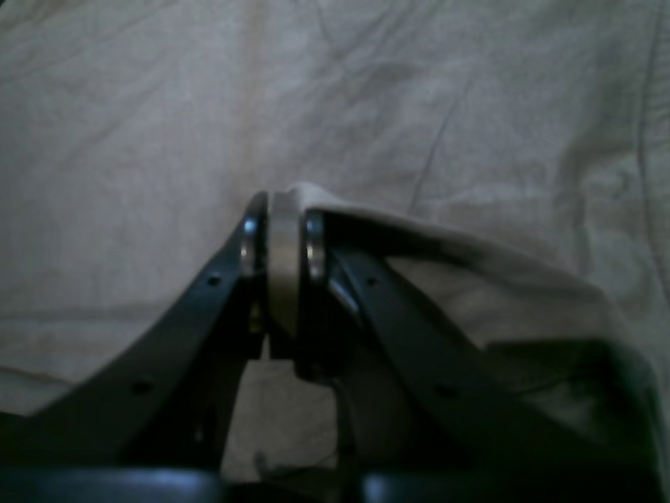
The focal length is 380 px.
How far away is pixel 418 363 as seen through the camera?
0.064m

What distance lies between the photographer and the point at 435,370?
0.206 ft

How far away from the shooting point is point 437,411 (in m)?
0.056

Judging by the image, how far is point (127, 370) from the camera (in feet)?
0.189

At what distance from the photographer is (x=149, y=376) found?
0.057 meters

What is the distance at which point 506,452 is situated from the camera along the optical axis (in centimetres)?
5.0

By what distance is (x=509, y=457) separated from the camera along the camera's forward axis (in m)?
0.049

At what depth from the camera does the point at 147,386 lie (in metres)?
0.056
